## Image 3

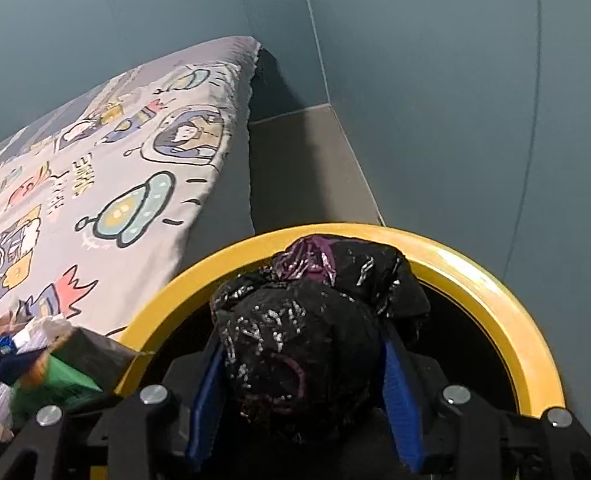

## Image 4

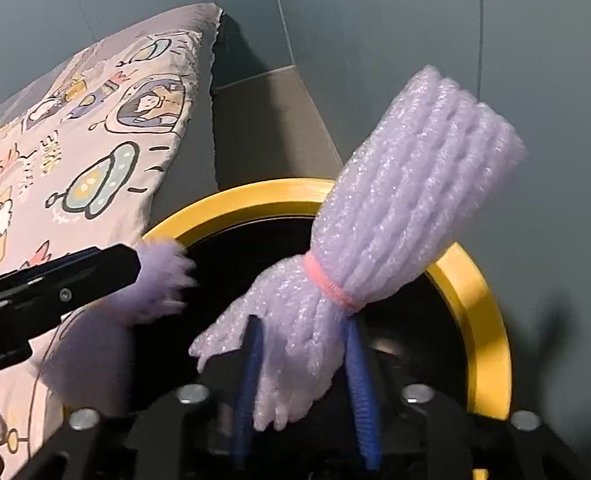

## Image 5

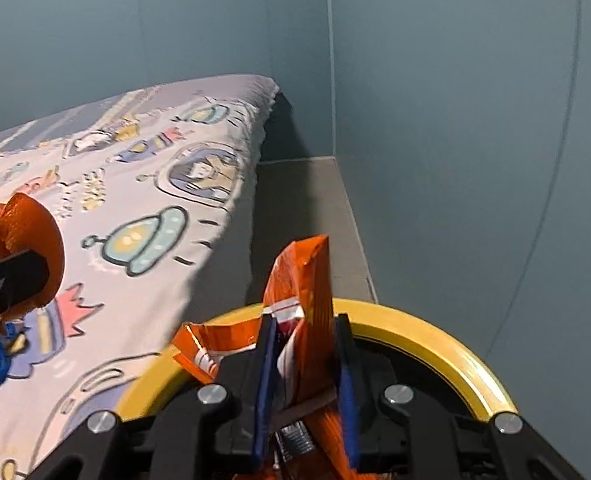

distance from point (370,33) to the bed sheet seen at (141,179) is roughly 63.9 cm
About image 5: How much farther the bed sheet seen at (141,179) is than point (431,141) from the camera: 14.9 cm.
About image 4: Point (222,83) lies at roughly 163.9 cm from the camera.
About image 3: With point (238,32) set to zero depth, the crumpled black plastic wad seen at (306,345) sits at -133.6 cm.
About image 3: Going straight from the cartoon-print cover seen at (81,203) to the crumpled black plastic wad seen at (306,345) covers 59.5 cm.
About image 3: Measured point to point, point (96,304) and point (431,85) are 48.2 cm apart.
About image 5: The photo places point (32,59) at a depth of 136.6 cm.
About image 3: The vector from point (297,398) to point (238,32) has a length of 166.7 cm.
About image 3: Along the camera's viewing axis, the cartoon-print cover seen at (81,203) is 54.4 cm out.
